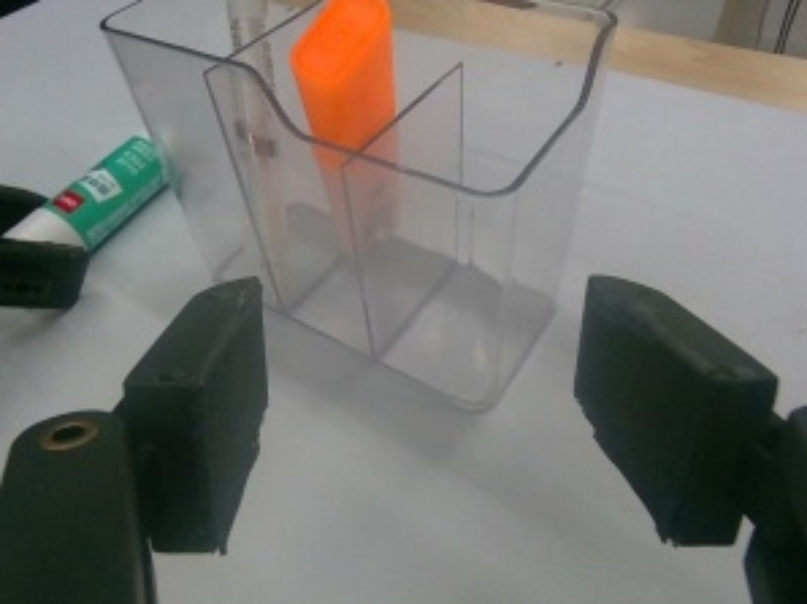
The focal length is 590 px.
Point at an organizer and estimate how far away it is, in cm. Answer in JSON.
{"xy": [399, 234], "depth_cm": 14.8}
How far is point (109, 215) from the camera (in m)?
0.252
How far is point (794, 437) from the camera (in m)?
0.070
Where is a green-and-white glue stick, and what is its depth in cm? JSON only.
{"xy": [104, 196], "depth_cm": 25.0}
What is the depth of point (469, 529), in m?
0.166
